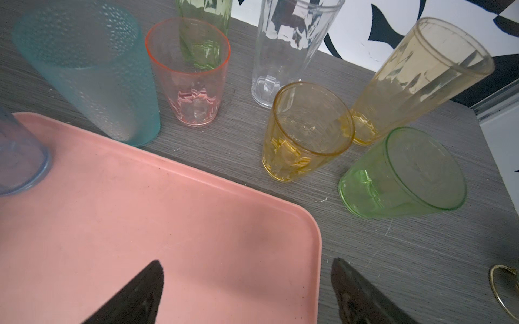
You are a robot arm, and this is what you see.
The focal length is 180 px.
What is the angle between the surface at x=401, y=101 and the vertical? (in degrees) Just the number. 3
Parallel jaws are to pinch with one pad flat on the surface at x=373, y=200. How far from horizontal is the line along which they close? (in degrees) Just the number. 7
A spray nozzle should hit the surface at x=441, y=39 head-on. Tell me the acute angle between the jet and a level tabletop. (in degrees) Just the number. 27
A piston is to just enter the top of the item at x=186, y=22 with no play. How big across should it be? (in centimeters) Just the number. 7.7
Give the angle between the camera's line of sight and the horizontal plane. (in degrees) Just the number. 60
